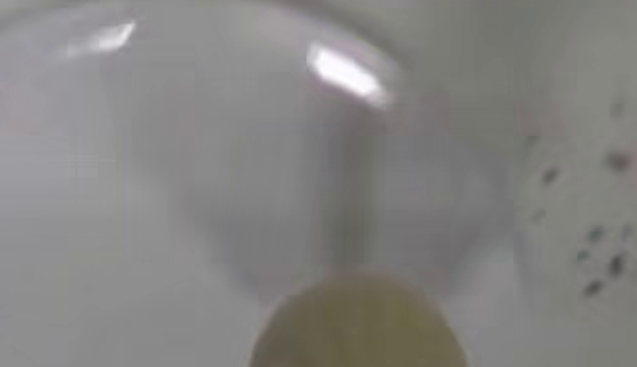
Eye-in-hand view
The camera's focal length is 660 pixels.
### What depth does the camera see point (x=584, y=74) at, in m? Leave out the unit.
0.364

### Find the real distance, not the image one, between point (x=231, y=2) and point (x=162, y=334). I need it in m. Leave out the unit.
0.158

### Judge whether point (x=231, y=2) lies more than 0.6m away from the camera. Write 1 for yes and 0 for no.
0

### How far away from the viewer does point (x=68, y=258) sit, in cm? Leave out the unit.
31.0

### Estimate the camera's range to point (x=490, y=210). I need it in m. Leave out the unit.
0.344

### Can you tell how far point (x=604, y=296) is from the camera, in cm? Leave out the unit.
34.6

